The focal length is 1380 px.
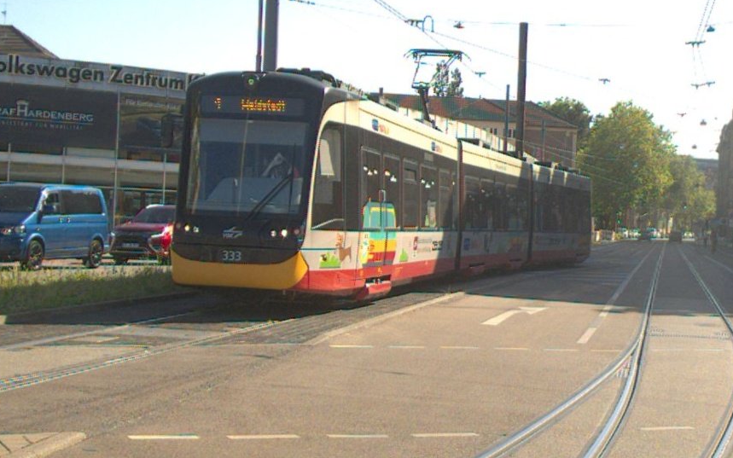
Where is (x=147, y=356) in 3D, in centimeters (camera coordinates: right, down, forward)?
(-236, 133, 1536)

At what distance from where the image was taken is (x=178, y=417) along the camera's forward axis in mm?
10993

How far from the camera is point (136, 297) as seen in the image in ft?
73.4

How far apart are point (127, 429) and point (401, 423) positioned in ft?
7.16

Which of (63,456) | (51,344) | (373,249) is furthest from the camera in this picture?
(373,249)

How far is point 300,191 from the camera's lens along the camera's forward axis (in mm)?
20501

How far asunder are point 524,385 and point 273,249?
667 cm

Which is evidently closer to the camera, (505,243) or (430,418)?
(430,418)

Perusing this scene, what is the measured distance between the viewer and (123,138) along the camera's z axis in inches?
2390

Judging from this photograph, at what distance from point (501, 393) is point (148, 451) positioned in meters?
4.76

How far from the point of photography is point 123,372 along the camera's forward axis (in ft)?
46.8

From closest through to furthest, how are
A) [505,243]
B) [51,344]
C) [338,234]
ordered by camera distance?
[51,344]
[338,234]
[505,243]

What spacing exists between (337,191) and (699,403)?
30.0 feet

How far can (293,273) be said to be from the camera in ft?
64.9

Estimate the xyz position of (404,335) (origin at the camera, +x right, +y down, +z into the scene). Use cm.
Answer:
(54, 141, 1914)

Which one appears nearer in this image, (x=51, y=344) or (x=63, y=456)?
(x=63, y=456)

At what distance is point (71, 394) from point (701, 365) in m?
7.97

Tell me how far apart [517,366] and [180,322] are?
6404 mm

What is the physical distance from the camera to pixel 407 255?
25.6 metres

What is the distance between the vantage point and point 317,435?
34.3 ft

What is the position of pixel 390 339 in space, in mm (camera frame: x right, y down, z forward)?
(319, 1393, 18319)

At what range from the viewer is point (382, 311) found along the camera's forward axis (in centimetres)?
2349

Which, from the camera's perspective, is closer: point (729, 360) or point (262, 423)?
point (262, 423)
